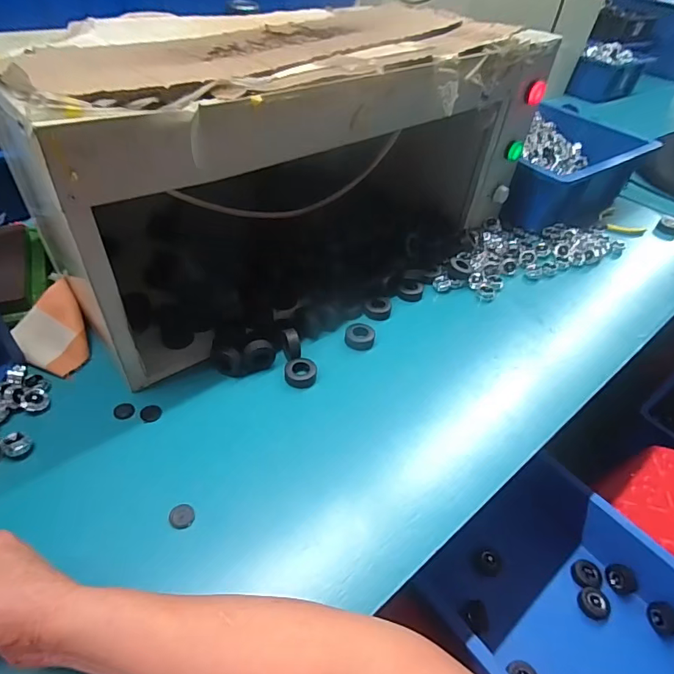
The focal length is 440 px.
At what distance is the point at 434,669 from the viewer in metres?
0.244

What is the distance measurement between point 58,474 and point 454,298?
552 millimetres

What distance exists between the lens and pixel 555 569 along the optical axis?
639 millimetres

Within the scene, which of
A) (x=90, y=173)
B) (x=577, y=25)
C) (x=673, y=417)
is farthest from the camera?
(x=577, y=25)

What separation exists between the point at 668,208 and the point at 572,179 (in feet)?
1.090

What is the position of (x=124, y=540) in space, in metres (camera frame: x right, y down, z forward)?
(-0.212, 0.203, 0.421)

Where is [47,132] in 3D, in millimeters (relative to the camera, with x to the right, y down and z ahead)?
(-203, -142, 310)

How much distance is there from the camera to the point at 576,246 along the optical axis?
778 mm

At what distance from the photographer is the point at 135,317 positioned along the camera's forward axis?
0.556 m

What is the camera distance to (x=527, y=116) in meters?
0.721

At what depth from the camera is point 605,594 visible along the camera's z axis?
621 mm

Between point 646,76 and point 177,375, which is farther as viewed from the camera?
point 646,76

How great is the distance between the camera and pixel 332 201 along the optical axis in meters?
0.622

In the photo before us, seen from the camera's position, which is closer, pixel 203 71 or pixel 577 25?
pixel 203 71

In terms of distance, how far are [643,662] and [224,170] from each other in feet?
2.543

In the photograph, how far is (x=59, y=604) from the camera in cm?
26.1

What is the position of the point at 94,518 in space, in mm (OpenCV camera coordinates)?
(-238, 178, 414)

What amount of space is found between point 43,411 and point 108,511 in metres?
0.133

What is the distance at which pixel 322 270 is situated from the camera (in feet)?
2.021

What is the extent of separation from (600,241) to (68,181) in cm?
81.1

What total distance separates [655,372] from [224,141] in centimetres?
118.4

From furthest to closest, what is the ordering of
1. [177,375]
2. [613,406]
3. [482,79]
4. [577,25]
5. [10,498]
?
1. [577,25]
2. [613,406]
3. [482,79]
4. [177,375]
5. [10,498]

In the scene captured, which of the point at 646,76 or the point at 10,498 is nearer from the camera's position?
the point at 10,498
